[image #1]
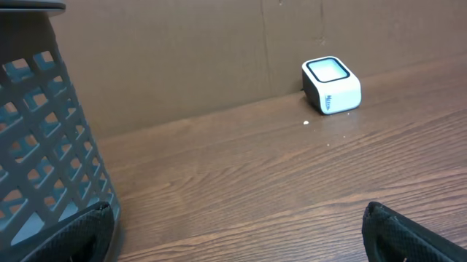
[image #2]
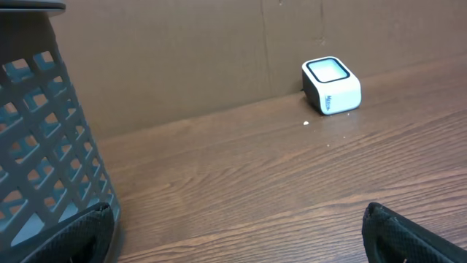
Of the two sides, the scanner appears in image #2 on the right.
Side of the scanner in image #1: right.
